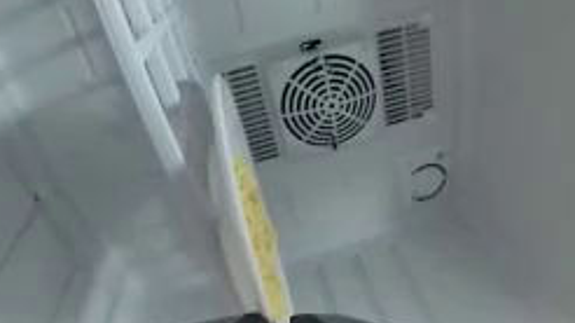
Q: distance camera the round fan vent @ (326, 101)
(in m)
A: 0.28
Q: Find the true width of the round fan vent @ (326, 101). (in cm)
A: 8
